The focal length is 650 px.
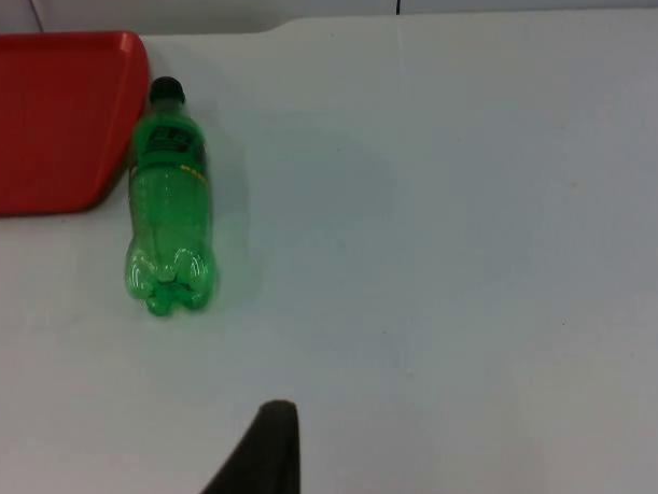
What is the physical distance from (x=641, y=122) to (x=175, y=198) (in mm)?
425

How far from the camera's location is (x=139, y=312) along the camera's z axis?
47.6cm

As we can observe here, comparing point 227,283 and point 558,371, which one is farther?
point 227,283

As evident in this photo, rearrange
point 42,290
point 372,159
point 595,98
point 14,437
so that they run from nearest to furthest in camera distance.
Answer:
point 14,437 < point 42,290 < point 372,159 < point 595,98

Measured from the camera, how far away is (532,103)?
63.0 centimetres

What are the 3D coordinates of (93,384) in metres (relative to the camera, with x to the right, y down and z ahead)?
(-0.157, 0.092, 0.437)

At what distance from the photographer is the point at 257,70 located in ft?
2.21

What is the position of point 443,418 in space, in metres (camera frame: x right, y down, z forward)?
(0.073, 0.109, 0.417)

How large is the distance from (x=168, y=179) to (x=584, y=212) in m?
0.33

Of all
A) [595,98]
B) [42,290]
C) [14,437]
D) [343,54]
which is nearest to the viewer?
[14,437]

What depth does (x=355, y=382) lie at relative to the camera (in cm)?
43.5

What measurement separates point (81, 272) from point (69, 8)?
36.3cm

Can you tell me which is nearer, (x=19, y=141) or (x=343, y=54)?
(x=19, y=141)

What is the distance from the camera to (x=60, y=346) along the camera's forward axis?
45.8 centimetres

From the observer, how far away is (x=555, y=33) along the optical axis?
2.326 feet

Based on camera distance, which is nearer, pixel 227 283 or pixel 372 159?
pixel 227 283

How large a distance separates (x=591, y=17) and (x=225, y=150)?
0.43 m

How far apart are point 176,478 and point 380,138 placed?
34.5cm

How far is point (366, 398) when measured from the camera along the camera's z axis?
427 millimetres

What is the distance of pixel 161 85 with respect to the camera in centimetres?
58.2

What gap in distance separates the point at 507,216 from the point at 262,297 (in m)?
0.21

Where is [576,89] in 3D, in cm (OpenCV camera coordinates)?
(23.8, -15.1, 64.3)

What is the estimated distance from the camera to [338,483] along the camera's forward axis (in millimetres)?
390
